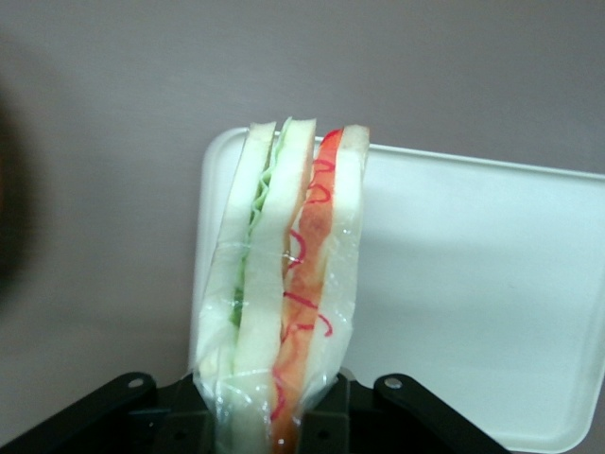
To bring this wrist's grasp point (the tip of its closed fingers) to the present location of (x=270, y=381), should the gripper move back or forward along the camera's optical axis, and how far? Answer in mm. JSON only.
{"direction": "back", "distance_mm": 60}

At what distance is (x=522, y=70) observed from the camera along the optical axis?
0.985ft

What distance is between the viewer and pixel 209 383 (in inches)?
4.14

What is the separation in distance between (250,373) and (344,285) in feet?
0.13

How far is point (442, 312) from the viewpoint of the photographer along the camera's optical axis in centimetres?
33.0

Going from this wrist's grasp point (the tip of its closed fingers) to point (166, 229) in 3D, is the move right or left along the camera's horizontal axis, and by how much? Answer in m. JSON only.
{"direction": "left", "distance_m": 0.106}

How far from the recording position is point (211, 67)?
29.2 centimetres

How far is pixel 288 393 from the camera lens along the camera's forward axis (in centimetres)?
10.2

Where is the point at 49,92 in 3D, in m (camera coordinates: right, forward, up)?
(-0.204, 0.290, 0.111)

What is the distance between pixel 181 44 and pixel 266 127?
18.2 centimetres

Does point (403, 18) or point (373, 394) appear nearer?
point (373, 394)

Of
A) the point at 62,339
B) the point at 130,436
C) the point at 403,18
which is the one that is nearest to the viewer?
the point at 130,436

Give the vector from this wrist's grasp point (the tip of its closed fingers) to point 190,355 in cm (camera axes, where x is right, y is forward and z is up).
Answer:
(-9.1, 16.7, -5.9)

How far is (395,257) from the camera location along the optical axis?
0.32m

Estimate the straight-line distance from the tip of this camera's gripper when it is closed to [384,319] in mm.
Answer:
188

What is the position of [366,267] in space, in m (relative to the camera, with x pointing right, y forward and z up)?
(0.054, 0.321, -0.031)

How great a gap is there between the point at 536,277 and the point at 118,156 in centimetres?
37.8

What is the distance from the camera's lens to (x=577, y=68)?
0.30 metres

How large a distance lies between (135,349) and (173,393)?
25.6 cm

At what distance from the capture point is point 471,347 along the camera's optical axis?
0.34 metres

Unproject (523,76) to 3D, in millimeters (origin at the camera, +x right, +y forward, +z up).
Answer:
(180, 301, 129)

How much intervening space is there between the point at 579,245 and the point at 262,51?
321 mm

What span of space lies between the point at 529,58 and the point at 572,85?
4.4cm

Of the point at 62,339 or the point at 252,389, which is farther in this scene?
the point at 62,339

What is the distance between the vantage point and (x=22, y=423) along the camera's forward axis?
33.6 cm

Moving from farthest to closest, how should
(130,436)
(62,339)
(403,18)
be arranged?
(62,339)
(403,18)
(130,436)

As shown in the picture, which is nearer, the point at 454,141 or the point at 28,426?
the point at 454,141
